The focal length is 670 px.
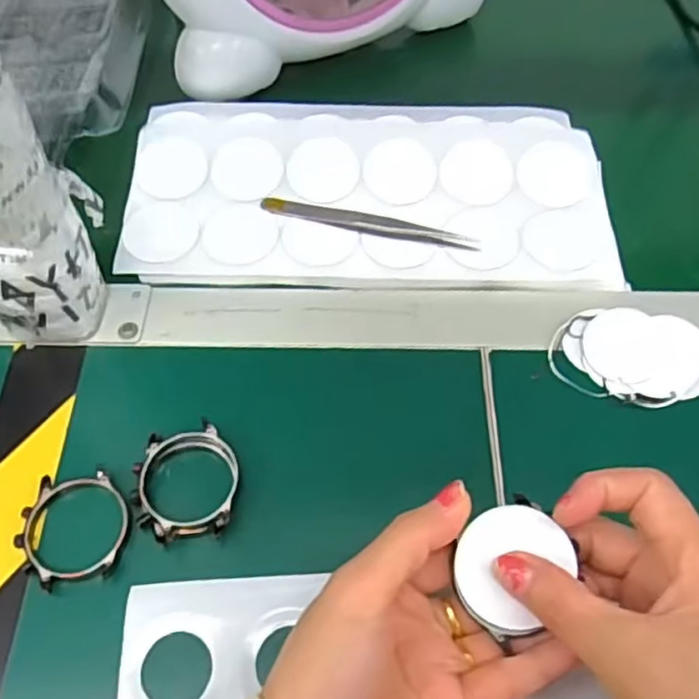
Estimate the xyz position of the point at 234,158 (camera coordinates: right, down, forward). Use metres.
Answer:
(-0.071, -0.118, 0.414)

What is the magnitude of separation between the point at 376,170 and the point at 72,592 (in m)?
0.28

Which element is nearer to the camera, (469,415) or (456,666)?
(456,666)

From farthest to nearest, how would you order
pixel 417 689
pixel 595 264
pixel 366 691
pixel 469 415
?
1. pixel 595 264
2. pixel 469 415
3. pixel 417 689
4. pixel 366 691

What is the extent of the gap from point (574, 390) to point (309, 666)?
198 mm

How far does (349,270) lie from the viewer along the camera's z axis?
384 mm

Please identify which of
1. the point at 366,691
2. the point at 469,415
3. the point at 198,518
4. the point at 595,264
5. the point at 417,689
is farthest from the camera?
the point at 595,264

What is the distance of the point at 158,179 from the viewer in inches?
16.10

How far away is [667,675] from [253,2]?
422mm

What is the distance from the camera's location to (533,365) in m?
0.35

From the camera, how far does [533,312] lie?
0.37 m

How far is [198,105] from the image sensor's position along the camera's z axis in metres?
0.46

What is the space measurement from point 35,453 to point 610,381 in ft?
0.94

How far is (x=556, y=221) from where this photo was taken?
1.285 feet

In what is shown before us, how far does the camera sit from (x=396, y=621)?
0.26 m

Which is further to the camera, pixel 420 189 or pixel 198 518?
pixel 420 189

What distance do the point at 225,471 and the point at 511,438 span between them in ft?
0.46

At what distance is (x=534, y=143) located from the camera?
1.357 ft

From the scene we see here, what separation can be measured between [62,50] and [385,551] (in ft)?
1.18

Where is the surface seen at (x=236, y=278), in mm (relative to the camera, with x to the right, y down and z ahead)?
(-65, -41, 383)

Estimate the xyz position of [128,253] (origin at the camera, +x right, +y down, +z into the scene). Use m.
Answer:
(-0.127, -0.055, 0.385)

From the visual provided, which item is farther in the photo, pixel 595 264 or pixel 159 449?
pixel 595 264

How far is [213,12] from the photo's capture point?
0.43 metres
